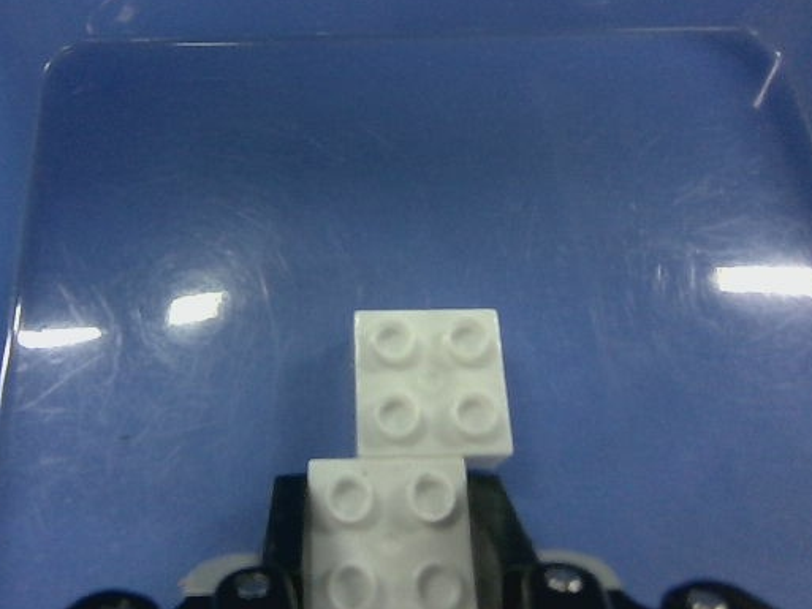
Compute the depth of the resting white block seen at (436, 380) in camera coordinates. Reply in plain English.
Along the camera's viewing axis, the resting white block seen at (436, 380) is 157 millimetres out.
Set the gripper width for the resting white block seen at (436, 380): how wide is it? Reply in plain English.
Side to side, the width of the resting white block seen at (436, 380) is about 32 millimetres.
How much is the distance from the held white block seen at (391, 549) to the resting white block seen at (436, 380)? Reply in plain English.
The held white block seen at (391, 549) and the resting white block seen at (436, 380) sit about 36 millimetres from each other.
